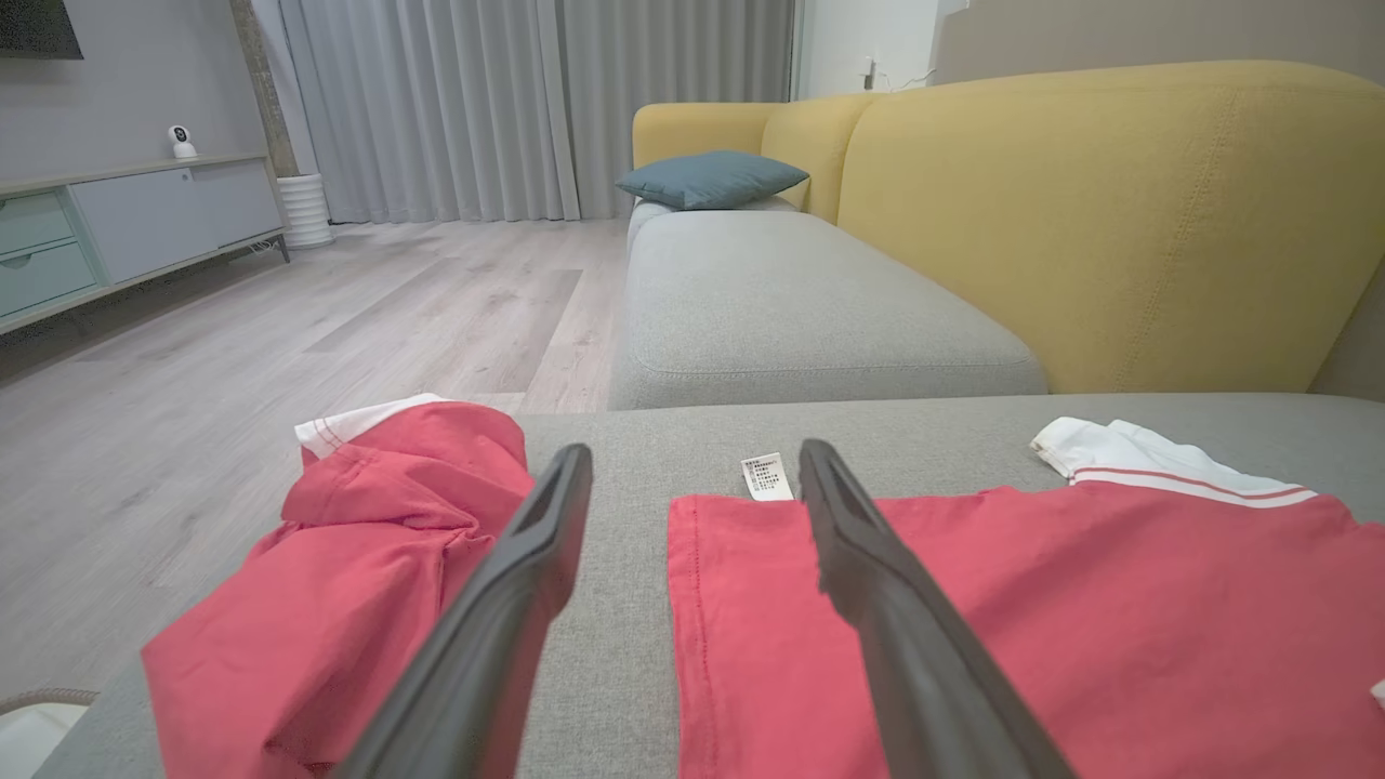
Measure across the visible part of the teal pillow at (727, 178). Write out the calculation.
Actual span ~ 64.9 cm
Opposite edges: (617, 184), (807, 175)
Apparent span = sqrt((807 - 617)**2 + (184 - 175)**2) = 190 px
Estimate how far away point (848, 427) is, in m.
0.43
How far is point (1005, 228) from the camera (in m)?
0.81
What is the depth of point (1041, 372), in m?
0.70
